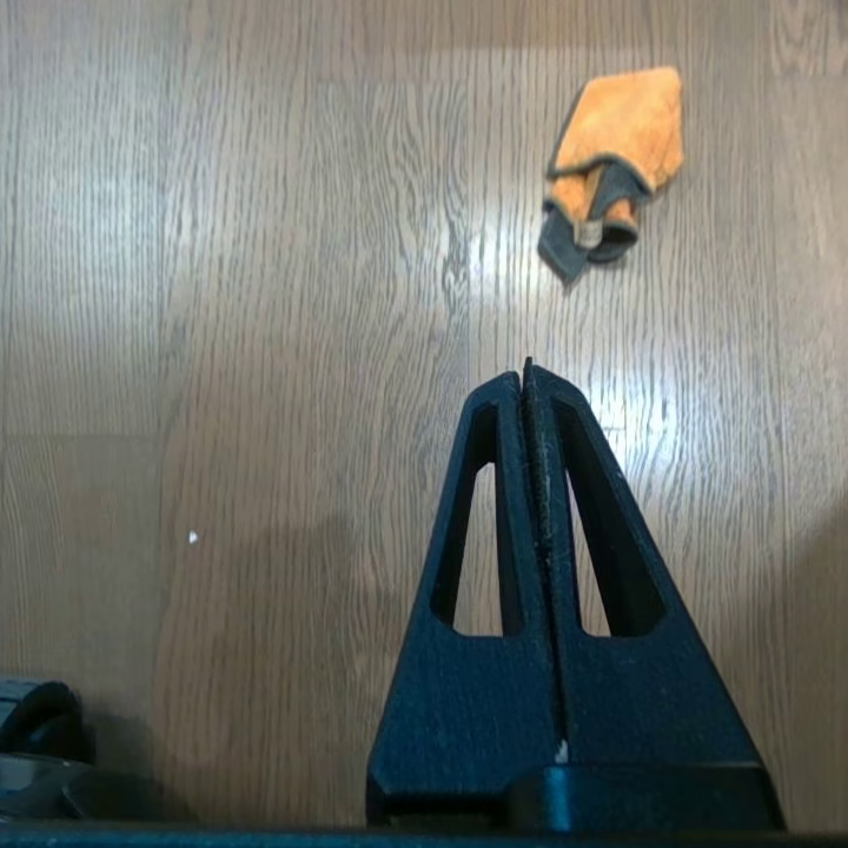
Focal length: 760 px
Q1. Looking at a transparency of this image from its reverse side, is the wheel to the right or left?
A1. Right

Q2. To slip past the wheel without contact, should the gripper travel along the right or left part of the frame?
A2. Right

